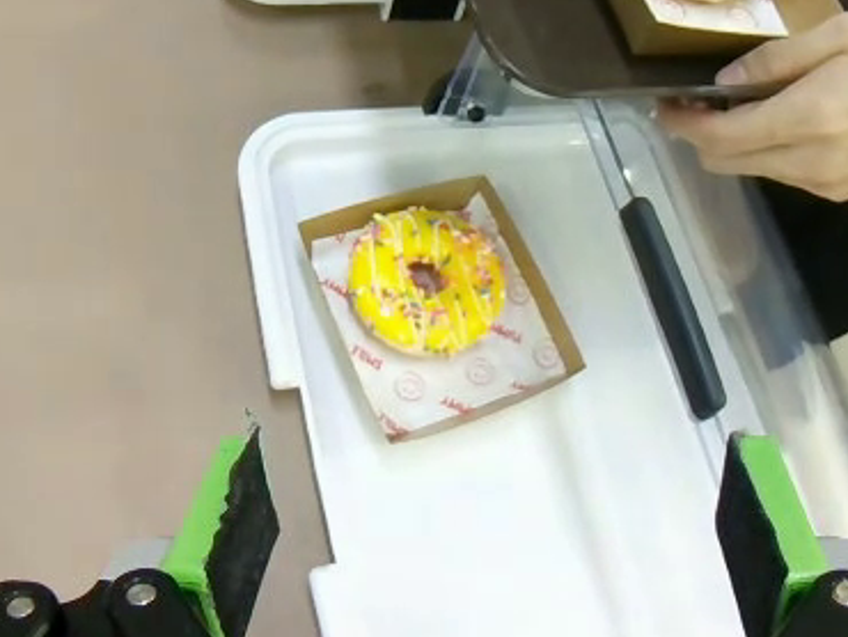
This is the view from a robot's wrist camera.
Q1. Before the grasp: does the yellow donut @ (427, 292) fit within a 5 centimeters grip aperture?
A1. No

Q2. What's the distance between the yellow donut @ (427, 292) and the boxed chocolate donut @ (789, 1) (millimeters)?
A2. About 259 millimeters apart.

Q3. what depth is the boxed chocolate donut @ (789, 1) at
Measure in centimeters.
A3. Estimated at 40.3 centimeters.

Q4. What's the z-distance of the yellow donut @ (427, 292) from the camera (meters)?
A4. Roughly 0.479 meters from the viewpoint.

